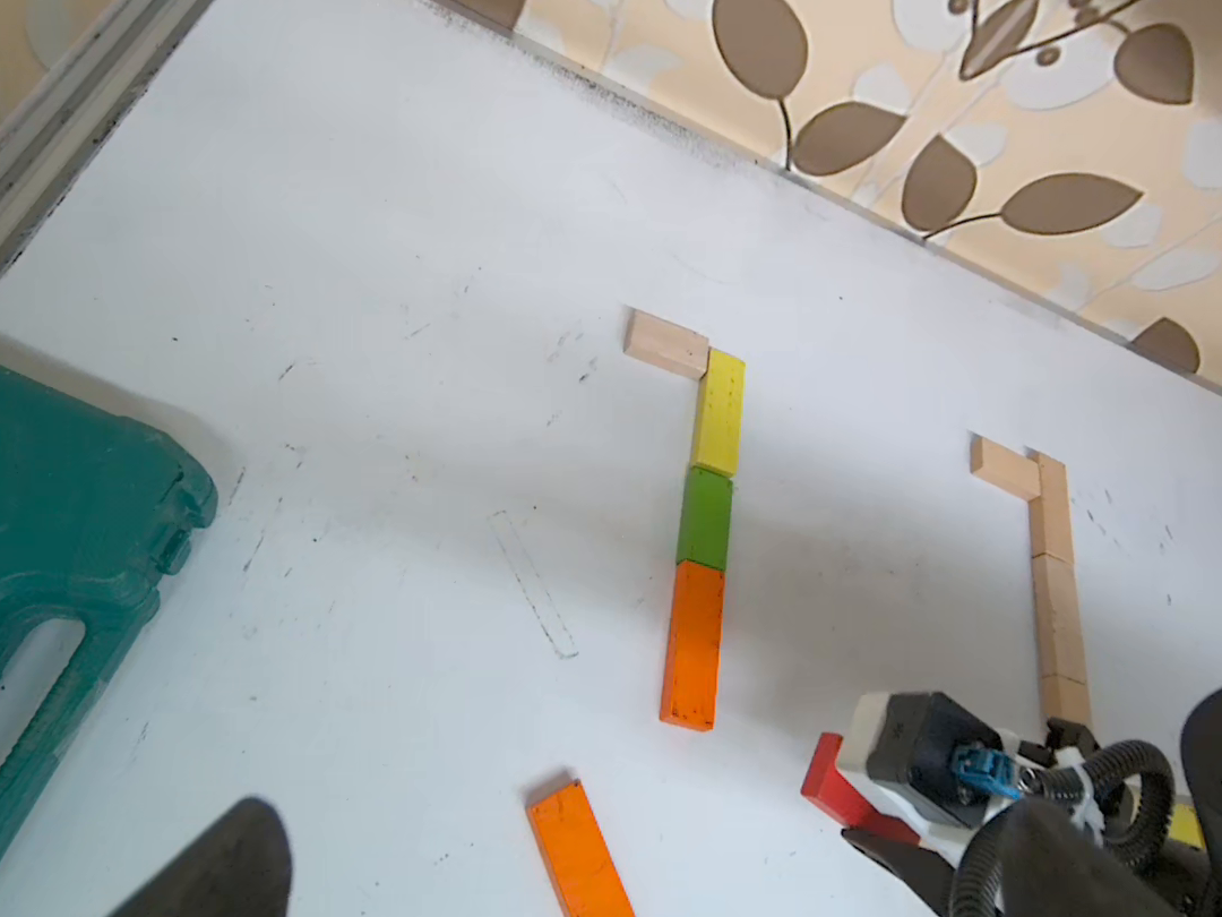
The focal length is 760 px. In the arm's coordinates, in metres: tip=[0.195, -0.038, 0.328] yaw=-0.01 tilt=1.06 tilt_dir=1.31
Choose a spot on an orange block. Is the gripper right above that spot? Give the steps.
Orange block: pixel (594, 898)
Going straight down, the gripper lands at: (358, 879)
Error right in the picture: about 0.112 m
Error up in the picture: about -0.007 m
Picture right, in the arm's axes = (cos(yaw), sin(yaw)) = (cos(-0.01), sin(-0.01)) = (1.000, -0.010)
Picture up, in the arm's axes = (-sin(yaw), cos(yaw)) = (0.010, 1.000)
Move = error right * picture right + error up * picture up = 0.112 * (1.000, -0.010) + (-0.007) * (0.010, 1.000) = (0.112, -0.008) m
Target = tip + move = (0.195, -0.038) + (0.112, -0.008) = (0.307, -0.046) m
Length of the move = sqrt(0.112^2 + (-0.008)^2) = 0.112 m
Lined up (within 0.02 m)? 0.112 >= 0.02, so no
